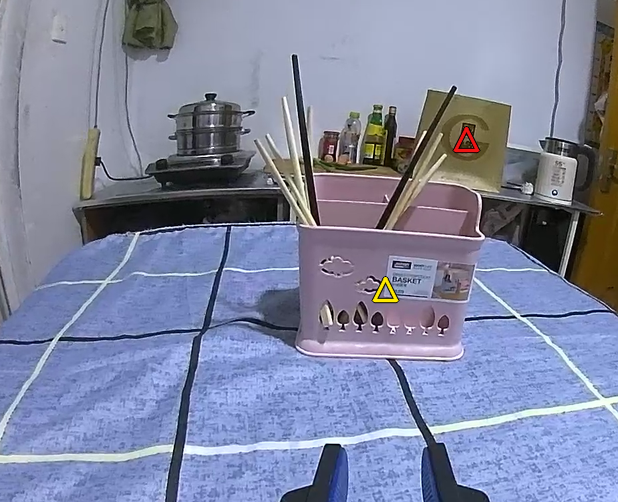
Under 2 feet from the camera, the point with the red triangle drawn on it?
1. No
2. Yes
1.

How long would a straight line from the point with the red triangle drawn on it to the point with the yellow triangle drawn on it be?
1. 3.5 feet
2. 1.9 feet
1.

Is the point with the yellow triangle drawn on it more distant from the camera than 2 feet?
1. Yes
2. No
2.

